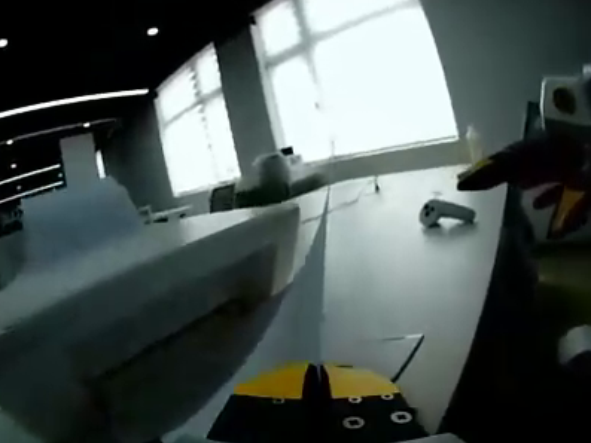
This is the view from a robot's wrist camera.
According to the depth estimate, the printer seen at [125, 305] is 0.2 m from the camera.
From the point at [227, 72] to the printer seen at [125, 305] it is 3.7 m.
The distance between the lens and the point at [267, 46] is 3.0 m.
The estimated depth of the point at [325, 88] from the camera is 2.7 m.
